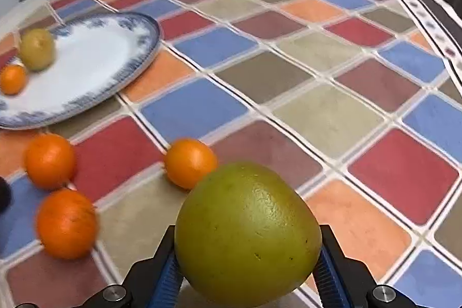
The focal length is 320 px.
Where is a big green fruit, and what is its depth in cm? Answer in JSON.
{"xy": [247, 236], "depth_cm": 8.5}
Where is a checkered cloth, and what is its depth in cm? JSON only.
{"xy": [296, 102], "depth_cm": 25.2}
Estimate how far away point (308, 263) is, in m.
0.09
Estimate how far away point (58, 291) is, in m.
0.15
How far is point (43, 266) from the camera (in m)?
0.16
